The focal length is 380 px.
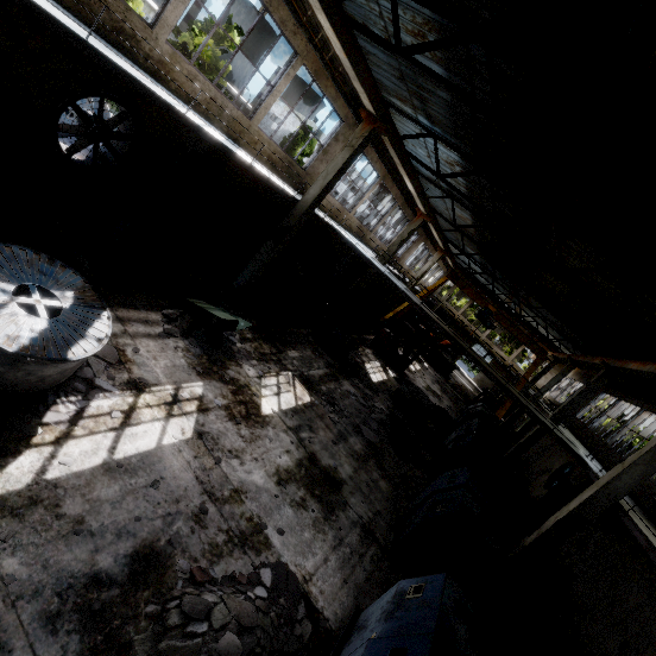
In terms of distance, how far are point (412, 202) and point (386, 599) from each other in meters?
24.8

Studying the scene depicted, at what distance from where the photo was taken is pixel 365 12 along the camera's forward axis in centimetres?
1102

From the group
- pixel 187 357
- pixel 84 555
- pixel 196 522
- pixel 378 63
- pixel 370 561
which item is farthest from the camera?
pixel 378 63

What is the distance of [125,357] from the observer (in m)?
7.51

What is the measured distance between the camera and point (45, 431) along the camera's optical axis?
5.31m

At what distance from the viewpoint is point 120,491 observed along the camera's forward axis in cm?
540

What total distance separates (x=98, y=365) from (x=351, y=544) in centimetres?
596

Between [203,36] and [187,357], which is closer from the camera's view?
[187,357]

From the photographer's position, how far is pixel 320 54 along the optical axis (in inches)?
500

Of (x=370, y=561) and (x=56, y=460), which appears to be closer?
(x=56, y=460)

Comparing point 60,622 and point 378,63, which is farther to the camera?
point 378,63

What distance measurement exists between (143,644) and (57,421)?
121 inches

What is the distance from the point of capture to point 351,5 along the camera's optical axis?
11288 millimetres

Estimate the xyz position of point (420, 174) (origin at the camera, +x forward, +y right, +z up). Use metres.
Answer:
(22.32, 5.54, 9.19)

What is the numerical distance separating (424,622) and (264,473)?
3.77 meters

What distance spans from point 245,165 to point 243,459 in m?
8.16

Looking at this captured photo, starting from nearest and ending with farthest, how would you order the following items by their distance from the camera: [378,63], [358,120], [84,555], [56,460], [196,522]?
[84,555], [56,460], [196,522], [378,63], [358,120]

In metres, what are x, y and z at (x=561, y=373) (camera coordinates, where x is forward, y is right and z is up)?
(26.33, 16.39, -3.19)

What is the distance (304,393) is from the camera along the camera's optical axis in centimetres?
1171

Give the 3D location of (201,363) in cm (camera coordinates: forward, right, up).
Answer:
(914, -299, -83)

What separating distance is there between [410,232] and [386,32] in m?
11.8

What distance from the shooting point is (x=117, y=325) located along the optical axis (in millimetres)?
8069

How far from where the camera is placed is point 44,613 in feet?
12.9
